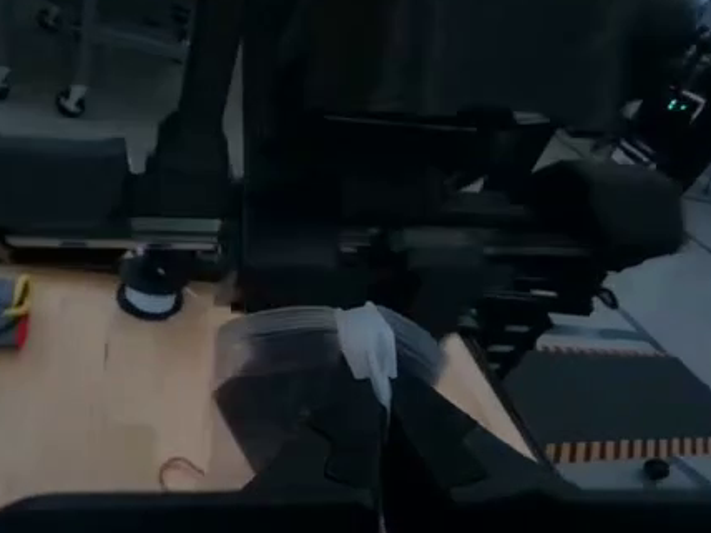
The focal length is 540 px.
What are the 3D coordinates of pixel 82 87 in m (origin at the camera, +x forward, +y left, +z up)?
(2.441, 1.270, 0.833)

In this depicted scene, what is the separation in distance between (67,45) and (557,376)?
10.219 feet

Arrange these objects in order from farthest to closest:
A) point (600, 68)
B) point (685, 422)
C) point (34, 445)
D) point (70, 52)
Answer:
point (70, 52) > point (685, 422) > point (34, 445) > point (600, 68)

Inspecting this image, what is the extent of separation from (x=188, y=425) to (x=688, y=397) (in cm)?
227.5

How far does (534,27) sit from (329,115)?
0.047 m

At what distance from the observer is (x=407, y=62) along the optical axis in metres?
0.095

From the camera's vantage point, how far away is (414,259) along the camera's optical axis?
13.3 cm

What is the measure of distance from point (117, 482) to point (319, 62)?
37.5 cm

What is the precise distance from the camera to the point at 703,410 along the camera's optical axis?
6.902 ft

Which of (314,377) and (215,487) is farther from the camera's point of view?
(215,487)

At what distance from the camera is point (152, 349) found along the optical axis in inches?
19.58

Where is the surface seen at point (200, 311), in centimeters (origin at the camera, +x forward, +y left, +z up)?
(56.1, 16.5, -4.8)

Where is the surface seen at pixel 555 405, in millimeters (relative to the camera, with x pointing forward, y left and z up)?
(1809, -664, -466)

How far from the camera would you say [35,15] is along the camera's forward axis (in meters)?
3.156

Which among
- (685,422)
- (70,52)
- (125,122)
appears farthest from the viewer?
(70,52)

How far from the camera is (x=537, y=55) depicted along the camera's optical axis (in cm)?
9.4

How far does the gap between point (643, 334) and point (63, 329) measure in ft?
8.443

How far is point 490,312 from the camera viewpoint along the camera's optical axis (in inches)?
30.41

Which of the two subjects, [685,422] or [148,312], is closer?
[148,312]

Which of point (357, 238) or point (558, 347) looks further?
point (558, 347)

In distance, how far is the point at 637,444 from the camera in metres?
1.796

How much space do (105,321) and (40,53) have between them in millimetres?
3011

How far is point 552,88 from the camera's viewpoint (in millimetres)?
97
